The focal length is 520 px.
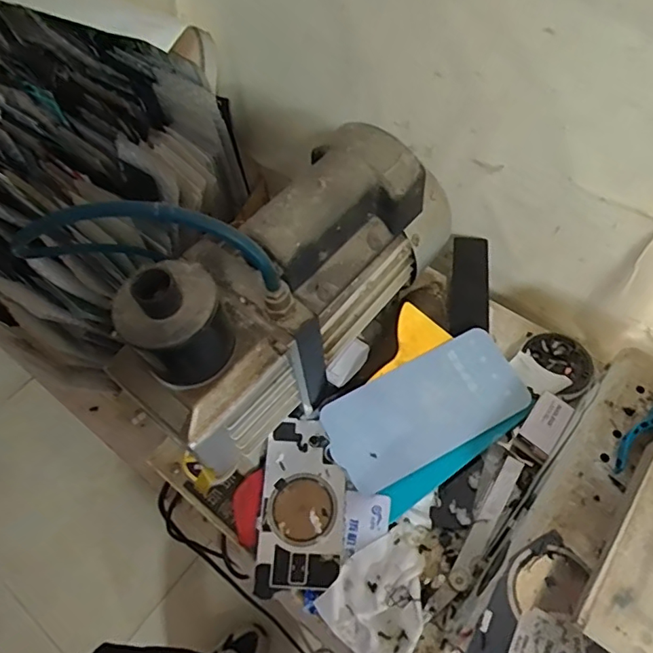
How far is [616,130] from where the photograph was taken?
0.377m

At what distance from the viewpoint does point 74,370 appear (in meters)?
0.638

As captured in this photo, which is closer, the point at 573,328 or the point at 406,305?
the point at 406,305

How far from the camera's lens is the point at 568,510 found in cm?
32.1

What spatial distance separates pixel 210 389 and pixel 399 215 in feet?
0.586

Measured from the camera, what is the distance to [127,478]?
161.4cm

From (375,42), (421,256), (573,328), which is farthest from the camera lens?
(573,328)

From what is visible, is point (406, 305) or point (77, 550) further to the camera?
point (77, 550)

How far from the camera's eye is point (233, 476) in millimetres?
430

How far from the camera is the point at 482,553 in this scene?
370 mm

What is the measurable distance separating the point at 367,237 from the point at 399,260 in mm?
41

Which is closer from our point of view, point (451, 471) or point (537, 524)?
point (537, 524)

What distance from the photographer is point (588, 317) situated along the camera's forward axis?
1.679 ft

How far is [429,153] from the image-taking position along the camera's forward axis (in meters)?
0.509

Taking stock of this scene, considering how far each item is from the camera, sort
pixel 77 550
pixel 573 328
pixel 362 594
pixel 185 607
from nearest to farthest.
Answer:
pixel 362 594
pixel 573 328
pixel 185 607
pixel 77 550

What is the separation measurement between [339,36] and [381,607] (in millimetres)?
493

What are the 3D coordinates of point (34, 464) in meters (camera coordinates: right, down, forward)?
(-0.890, 0.421, 1.580)

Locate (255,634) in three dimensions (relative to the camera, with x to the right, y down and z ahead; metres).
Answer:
(-0.172, 0.746, 1.258)

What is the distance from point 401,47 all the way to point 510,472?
1.208 feet

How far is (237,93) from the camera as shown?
68.8 centimetres

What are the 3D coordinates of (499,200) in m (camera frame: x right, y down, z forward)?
(0.163, -0.118, 0.488)

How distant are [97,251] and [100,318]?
0.125 metres

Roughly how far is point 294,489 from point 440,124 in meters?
0.349
